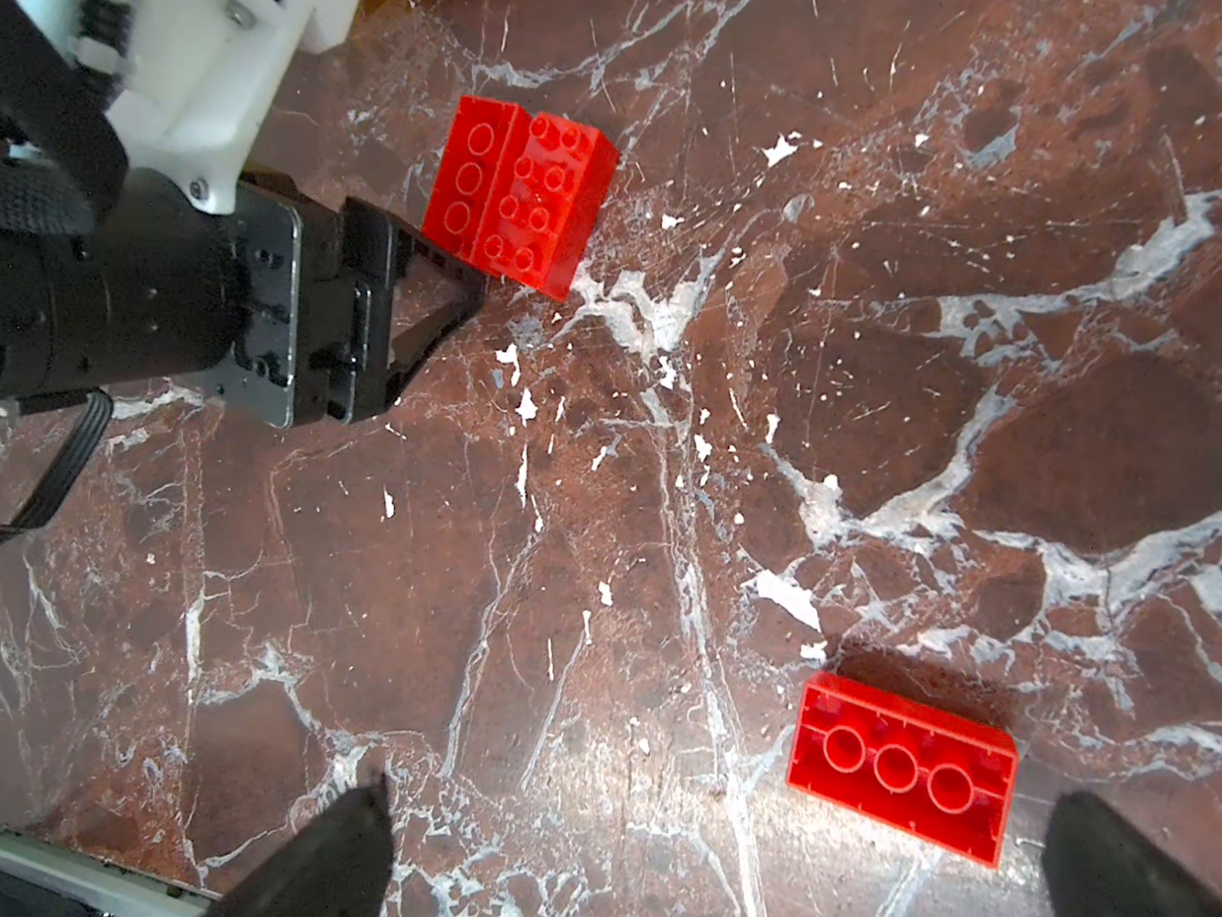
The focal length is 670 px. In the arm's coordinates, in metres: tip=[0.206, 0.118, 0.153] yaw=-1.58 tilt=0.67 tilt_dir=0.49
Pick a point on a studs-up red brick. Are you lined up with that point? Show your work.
Studs-up red brick: at (526, 173)
Going straight down, the gripper lands at: (862, 644)
Offset right in the picture ≈ -0.128 m
Offset up in the picture ≈ 0.169 m
Picture right, in the arm's axes = (cos(yaw), sin(yaw)) = (cos(-1.58), sin(-1.58)) = (-0.009, -1.000)
Picture up, in the arm's axes = (-sin(yaw), cos(yaw)) = (1.000, -0.009)
Move = offset right * picture right + offset up * picture up = -0.128 * (-0.009, -1.000) + 0.169 * (1.000, -0.009) = (0.170, 0.126) m
New position = tip + move = (0.206, 0.118) + (0.170, 0.126) = (0.376, 0.244) m
Length of the move = sqrt(0.170^2 + 0.126^2) = 0.212 m
Lined up (within 0.02 m)? 0.212 >= 0.02, so no
